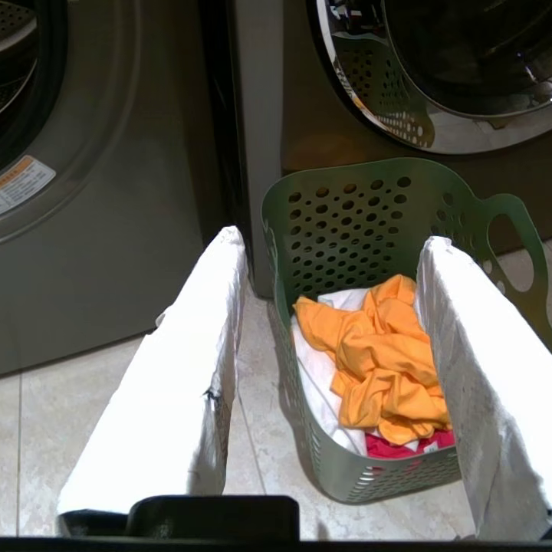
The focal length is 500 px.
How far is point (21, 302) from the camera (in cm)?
67.7
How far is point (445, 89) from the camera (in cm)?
60.9
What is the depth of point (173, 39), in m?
0.498
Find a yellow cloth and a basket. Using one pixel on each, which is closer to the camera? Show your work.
Yellow cloth: pixel (374, 340), depth ~ 63.4 cm
Basket: pixel (353, 215), depth ~ 72.3 cm
Depths: 63.4 < 72.3
Closer to the camera: yellow cloth
